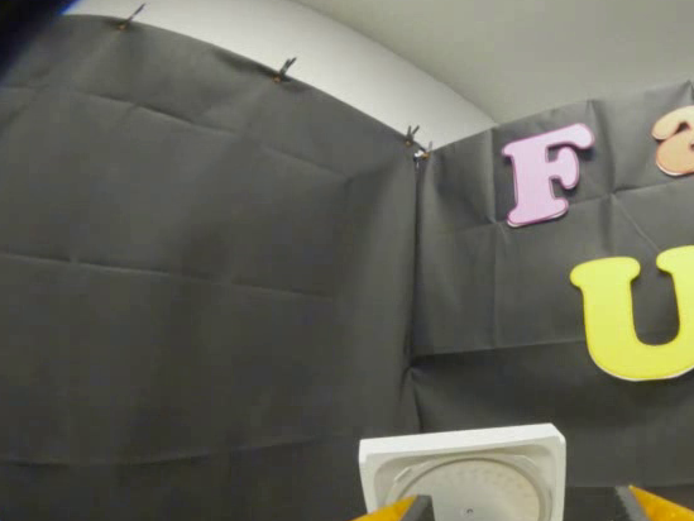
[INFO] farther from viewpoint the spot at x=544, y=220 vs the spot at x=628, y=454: spot at x=544, y=220
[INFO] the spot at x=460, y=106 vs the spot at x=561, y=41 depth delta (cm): 97.1
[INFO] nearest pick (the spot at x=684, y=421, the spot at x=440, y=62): spot at x=684, y=421
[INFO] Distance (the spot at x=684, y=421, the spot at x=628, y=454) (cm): 15.3
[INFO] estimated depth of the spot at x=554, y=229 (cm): 96.9
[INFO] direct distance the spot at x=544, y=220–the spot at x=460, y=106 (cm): 241.5
